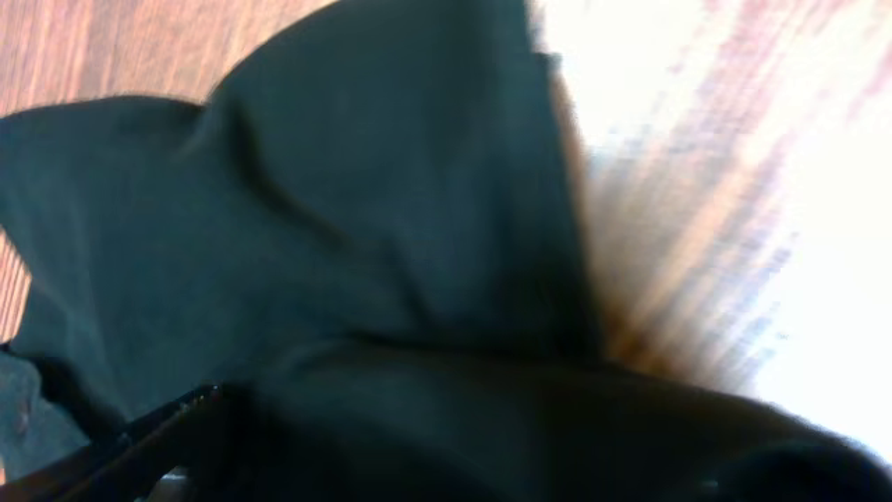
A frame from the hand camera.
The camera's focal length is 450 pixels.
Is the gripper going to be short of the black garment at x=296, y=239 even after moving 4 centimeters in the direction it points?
Yes

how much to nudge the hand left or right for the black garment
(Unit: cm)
4.6 centimeters to the left, roughly.

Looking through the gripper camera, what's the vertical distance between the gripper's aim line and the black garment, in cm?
Offset is 1.4 centimeters up.

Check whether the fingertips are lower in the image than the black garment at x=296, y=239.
Yes.

